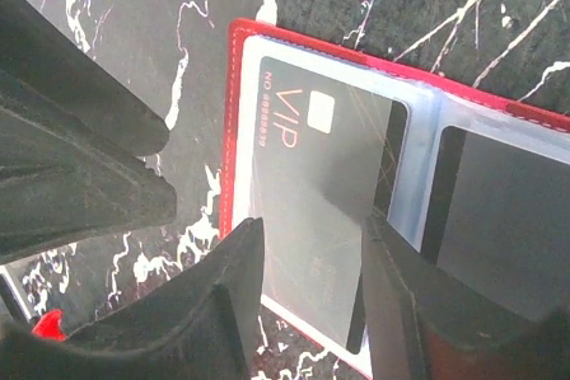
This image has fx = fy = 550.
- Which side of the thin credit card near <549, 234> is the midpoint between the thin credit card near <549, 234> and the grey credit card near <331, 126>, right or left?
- left
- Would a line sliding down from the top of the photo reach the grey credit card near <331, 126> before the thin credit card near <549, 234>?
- yes
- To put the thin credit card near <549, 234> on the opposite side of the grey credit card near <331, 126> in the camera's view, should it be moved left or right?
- left
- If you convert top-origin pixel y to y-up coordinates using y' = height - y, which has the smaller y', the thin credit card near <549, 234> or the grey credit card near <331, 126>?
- the thin credit card
